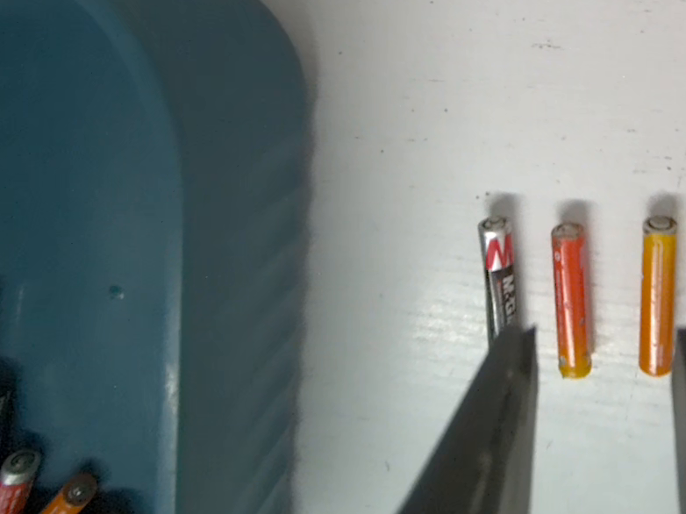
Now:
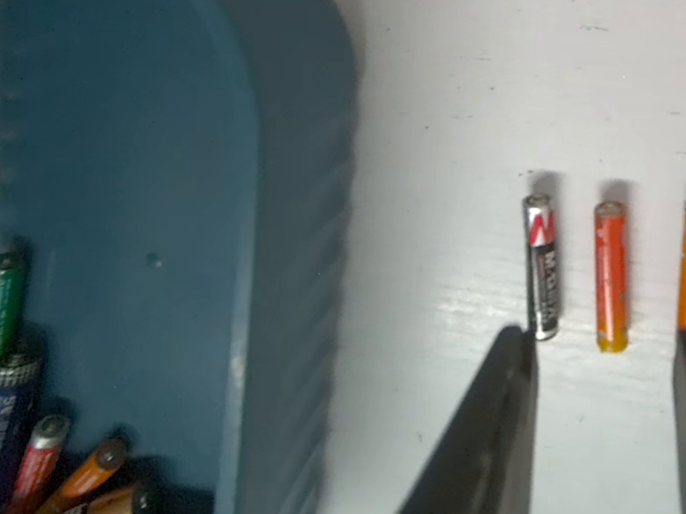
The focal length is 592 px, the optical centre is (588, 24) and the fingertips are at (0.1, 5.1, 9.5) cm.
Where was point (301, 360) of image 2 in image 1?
[257, 388]
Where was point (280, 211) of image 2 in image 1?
[224, 238]
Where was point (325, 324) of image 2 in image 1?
[284, 352]
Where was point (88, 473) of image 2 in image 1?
[57, 508]
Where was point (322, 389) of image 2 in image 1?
[285, 418]
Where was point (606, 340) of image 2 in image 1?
[568, 366]
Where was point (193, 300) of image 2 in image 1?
[149, 330]
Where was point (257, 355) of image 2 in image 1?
[195, 379]
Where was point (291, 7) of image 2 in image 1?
[227, 35]
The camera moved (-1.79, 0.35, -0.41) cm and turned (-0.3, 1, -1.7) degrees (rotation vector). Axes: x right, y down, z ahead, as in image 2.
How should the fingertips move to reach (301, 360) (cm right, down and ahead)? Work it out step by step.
Same point in image 1: (257, 388)
Lens distortion: small
Without the rotation = (257, 388) rotated by (0.3, -1, 1.7) degrees = (234, 377)
Shift in x = 234 - 301 = -67 px
Pixels from centre = 234 - 588 = -354 px
Depth = (focal length * move right - pixels from centre * move ahead) / shift = (592 * (-1.79) - (-354) * (-0.41)) / (-67) = (-1059.68 - 145.14) / (-67) = -1204.82 / (-67) = 18.0 cm
Right of the camera: about -8.7 cm
Down from the camera: about 9.6 cm
Offset = (right, down, depth) - fingertips = (-8.7, 9.6, 18.0) - (0.1, 5.1, 9.5) = (-8.8, 4.5, 8.5) cm
Between the fingers? no
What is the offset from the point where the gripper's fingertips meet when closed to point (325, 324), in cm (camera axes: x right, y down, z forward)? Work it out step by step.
Same point in image 1: (284, 352)
Lens distortion: small
Without the rotation = (284, 352) rotated by (0.3, -1, 1.7) degrees = (262, 342)
Shift in x = 262 - 325 = -63 px
Pixels from centre = 262 - 588 = -326 px
Depth = (focal length * move right - pixels from centre * move ahead) / shift = (592 * (-1.79) - (-326) * (-0.41)) / (-63) = (-1059.68 - 133.66) / (-63) = -1193.34 / (-63) = 18.9 cm
Right of the camera: about -8.4 cm
Down from the camera: about 8.9 cm
Offset = (right, down, depth) - fingertips = (-8.4, 8.9, 18.9) - (0.1, 5.1, 9.5) = (-8.5, 3.8, 9.4) cm
Between the fingers? no
